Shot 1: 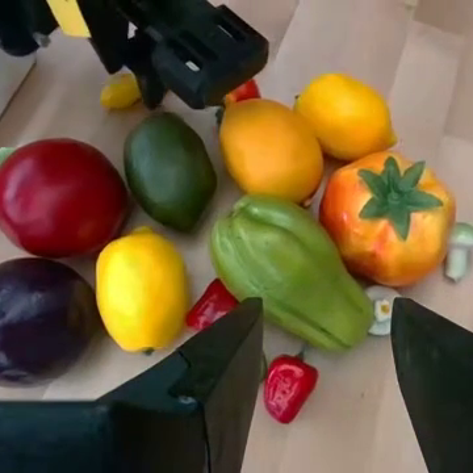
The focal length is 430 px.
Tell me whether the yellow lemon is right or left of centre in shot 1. Right.
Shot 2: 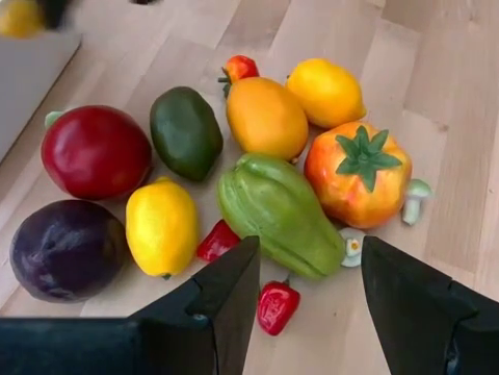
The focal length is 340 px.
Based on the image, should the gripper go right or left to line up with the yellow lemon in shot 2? Left.
